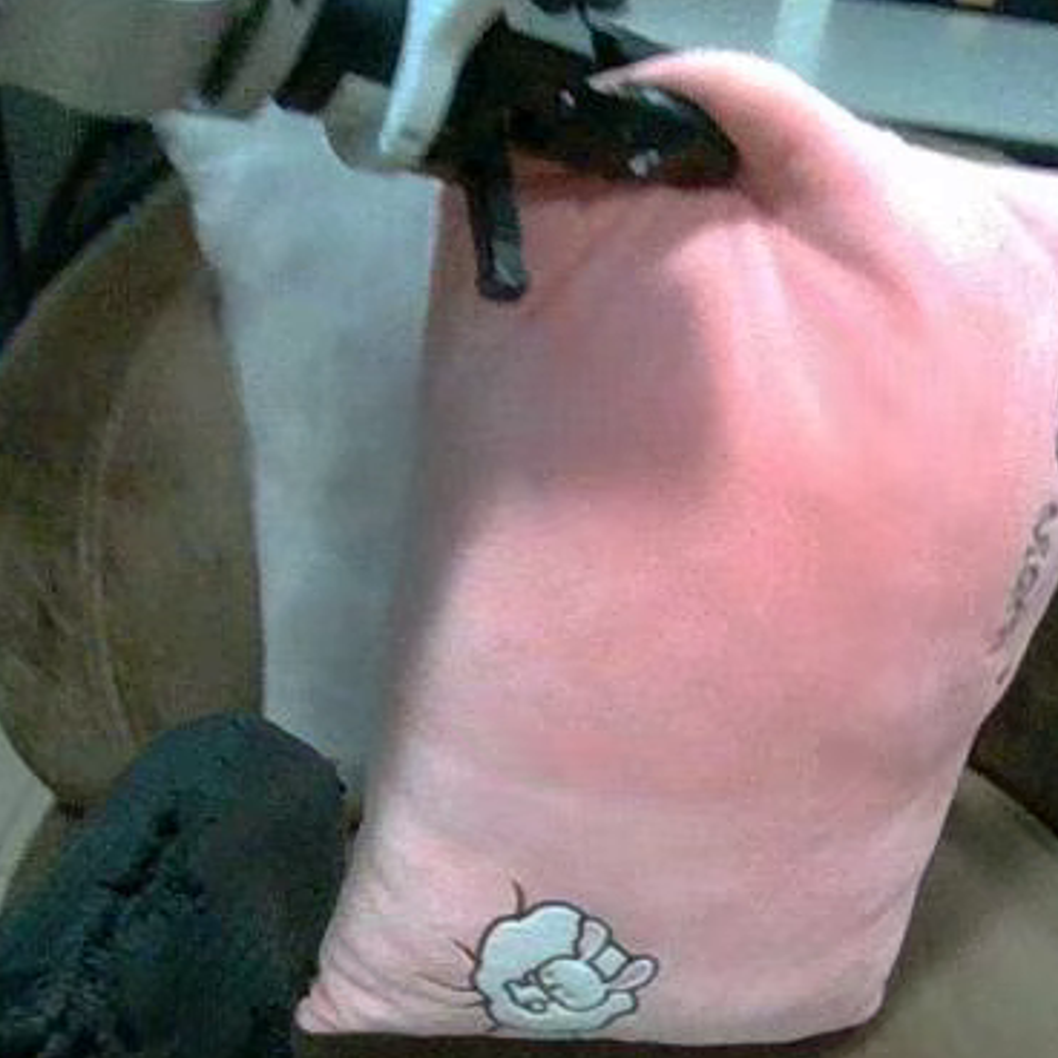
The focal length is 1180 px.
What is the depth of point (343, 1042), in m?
0.54
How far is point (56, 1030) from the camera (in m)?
0.06
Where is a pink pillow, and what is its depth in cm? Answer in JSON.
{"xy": [720, 567], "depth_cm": 41.2}
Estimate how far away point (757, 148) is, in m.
0.36
